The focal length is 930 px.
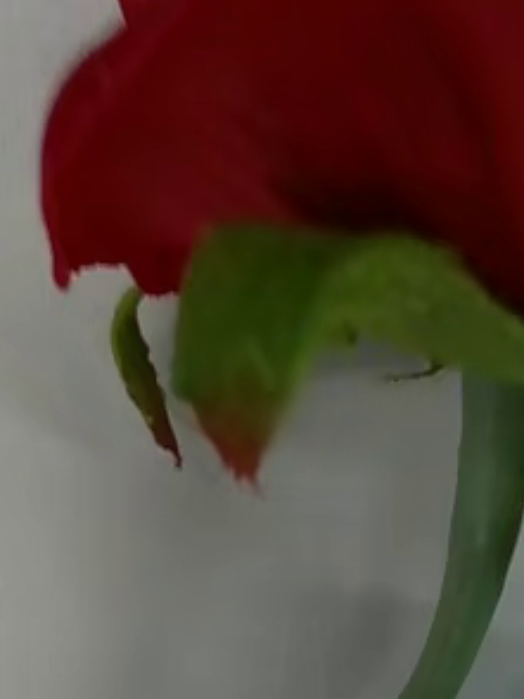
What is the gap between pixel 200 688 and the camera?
0.114m

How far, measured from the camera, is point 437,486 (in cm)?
11.1

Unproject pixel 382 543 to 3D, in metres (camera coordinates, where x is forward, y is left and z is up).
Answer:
(0.112, -0.014, -0.023)

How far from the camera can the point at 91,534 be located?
0.108m

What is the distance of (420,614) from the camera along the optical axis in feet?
0.378

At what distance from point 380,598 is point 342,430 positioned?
0.075ft

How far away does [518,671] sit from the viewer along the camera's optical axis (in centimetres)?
11.9

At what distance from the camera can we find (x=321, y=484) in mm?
109

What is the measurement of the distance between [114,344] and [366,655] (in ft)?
0.166

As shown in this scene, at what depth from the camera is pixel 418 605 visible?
11.5 cm

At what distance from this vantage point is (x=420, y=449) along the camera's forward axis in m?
0.109

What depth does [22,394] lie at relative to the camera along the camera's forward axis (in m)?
0.103

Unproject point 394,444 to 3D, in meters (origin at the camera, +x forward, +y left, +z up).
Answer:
(0.109, -0.015, -0.011)

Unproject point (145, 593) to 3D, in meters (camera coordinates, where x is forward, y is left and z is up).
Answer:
(0.110, 0.014, -0.030)
